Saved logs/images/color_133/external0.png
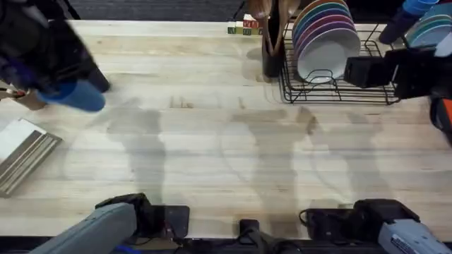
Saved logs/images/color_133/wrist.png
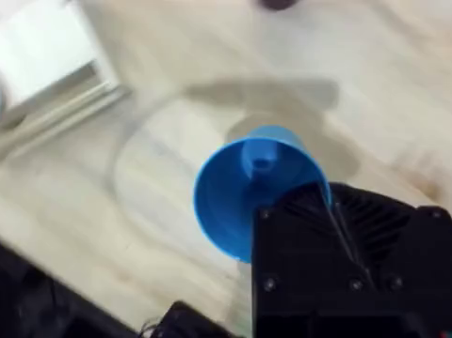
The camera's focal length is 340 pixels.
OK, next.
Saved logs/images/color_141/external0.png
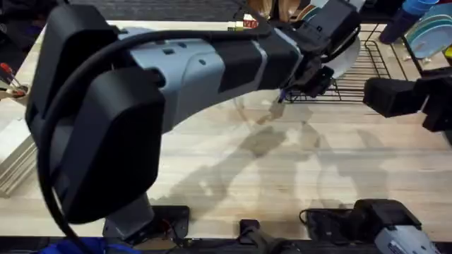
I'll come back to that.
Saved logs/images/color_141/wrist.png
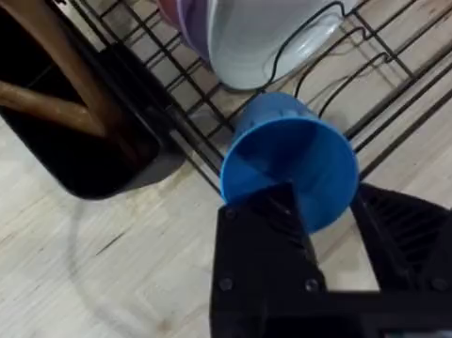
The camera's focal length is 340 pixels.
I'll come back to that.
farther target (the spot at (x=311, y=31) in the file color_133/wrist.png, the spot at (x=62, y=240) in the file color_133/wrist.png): the spot at (x=62, y=240) in the file color_133/wrist.png
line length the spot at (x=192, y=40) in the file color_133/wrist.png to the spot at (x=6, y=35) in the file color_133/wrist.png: 18.8 cm
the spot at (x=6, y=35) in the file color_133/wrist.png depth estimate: 36.3 cm
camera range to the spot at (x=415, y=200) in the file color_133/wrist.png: 40.2 cm
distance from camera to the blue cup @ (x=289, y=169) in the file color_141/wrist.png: 23.1 cm
